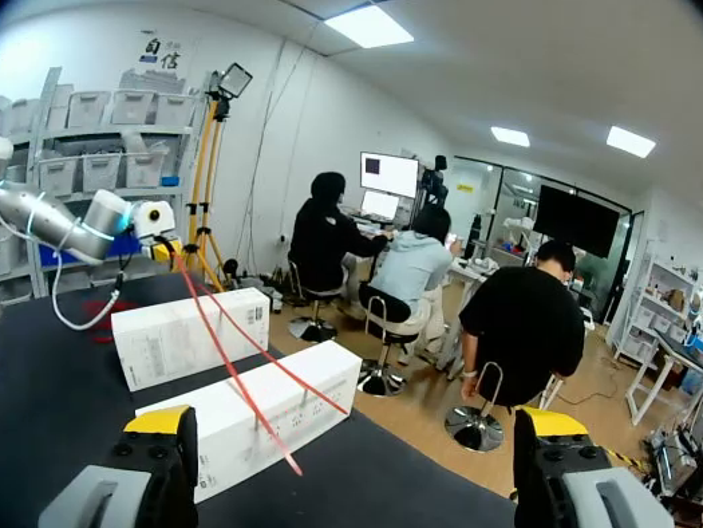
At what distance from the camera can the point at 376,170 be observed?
2.533m

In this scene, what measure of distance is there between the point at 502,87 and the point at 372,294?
279.9 centimetres

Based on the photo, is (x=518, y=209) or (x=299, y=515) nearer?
(x=299, y=515)

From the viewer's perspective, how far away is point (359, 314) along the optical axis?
226.3cm

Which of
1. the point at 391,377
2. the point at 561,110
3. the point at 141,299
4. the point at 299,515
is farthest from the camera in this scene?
the point at 561,110

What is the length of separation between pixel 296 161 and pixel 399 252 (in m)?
1.987

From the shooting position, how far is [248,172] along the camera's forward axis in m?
2.495

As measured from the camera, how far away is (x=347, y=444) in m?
0.327

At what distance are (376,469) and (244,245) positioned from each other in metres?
2.704

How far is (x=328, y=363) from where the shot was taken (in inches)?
13.16

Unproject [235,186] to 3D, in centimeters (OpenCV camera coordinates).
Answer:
(-109.1, -74.1, 243.8)

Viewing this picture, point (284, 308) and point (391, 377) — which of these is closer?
point (391, 377)

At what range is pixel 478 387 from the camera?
44.37 inches

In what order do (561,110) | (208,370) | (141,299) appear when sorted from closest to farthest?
(208,370) → (141,299) → (561,110)

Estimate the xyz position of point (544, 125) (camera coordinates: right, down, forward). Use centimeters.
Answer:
(252.2, -192.1, 277.8)

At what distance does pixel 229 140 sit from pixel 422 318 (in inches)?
87.01

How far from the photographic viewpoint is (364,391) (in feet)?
5.059

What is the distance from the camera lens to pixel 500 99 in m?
2.677

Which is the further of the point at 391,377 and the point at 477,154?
the point at 477,154

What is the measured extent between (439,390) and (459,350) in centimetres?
33.6

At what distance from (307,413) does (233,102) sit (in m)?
2.685

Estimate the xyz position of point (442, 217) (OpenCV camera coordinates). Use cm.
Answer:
(50.3, -26.3, 150.3)

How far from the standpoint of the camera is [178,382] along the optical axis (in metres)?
0.364
